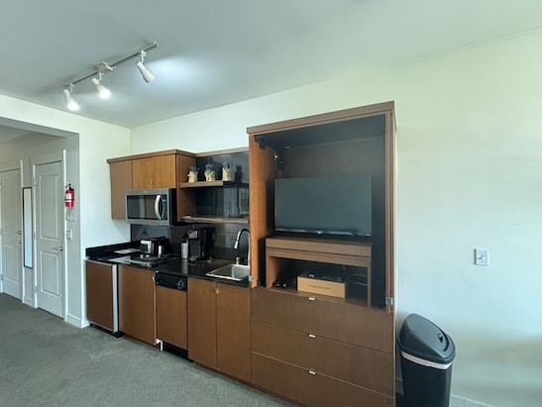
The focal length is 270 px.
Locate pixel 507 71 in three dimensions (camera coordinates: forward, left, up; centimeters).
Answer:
(189, -157, 88)

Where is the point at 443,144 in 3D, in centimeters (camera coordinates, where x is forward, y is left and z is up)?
(204, -126, 44)

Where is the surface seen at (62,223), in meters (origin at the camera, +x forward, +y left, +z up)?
(3.27, 2.72, -0.26)

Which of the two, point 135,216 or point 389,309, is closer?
point 389,309

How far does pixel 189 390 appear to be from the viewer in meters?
2.12

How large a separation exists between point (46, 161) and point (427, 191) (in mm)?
4517

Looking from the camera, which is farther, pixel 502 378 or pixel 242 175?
pixel 242 175

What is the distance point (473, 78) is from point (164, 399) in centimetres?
328

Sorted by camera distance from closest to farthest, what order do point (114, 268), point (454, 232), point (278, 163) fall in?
point (454, 232) < point (278, 163) < point (114, 268)

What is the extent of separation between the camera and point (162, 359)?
252 cm

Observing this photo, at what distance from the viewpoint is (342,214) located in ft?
6.18

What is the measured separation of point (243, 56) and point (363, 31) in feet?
2.75

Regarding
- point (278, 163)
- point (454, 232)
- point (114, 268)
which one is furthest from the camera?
point (114, 268)

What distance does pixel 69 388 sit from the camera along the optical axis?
2.08 metres

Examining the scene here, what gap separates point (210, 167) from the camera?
282cm

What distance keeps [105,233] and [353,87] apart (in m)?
3.36

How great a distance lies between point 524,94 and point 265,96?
1.97 m

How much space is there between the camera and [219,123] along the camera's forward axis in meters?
3.02

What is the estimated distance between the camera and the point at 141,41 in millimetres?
1717

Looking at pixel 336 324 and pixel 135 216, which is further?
pixel 135 216

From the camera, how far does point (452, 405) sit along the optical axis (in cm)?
203

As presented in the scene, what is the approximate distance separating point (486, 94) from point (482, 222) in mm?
881

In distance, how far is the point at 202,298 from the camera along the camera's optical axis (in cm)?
233
